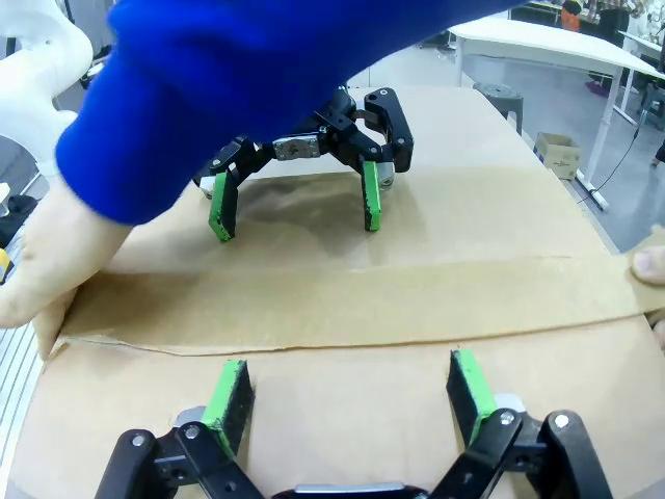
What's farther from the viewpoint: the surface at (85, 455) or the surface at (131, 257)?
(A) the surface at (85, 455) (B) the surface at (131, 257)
B
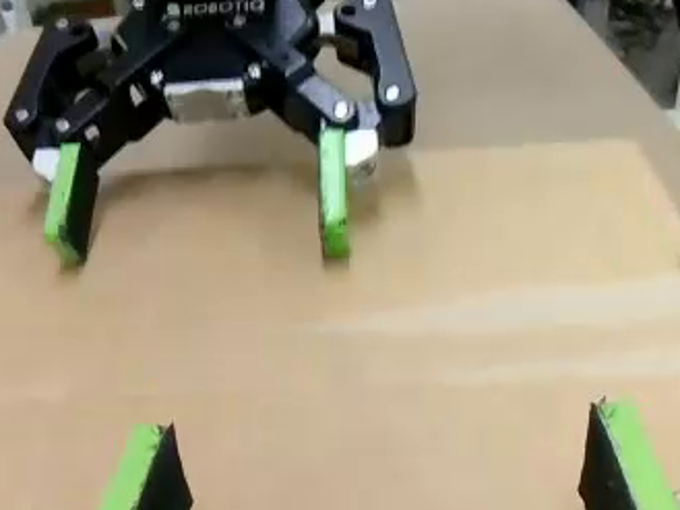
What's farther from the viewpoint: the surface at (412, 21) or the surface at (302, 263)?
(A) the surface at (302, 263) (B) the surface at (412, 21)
B
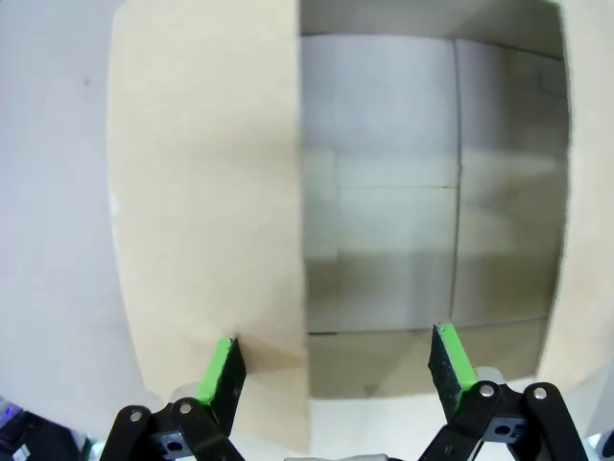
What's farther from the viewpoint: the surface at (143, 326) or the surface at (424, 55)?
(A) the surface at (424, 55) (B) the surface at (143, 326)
A
